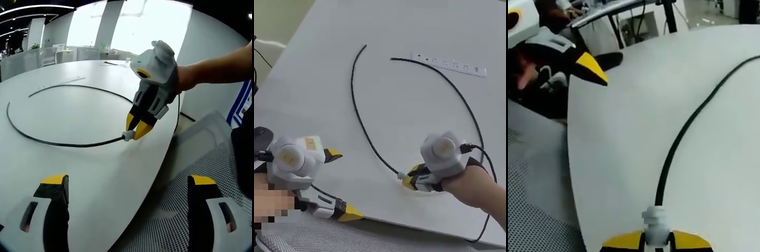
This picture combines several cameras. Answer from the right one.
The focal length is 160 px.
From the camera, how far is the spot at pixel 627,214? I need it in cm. Approx. 15.8 cm
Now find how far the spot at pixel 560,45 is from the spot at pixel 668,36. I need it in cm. Approx. 37.6 cm
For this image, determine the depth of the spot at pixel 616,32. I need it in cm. Approx. 133.0 cm
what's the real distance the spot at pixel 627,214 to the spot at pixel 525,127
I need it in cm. Approx. 21.9 cm
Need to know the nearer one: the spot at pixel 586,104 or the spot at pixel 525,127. The spot at pixel 525,127
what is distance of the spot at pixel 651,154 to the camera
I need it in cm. Approx. 19.8 cm
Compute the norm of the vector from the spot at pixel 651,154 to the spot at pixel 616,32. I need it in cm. Approx. 147.4 cm
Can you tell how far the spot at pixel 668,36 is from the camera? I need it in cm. Approx. 44.2 cm
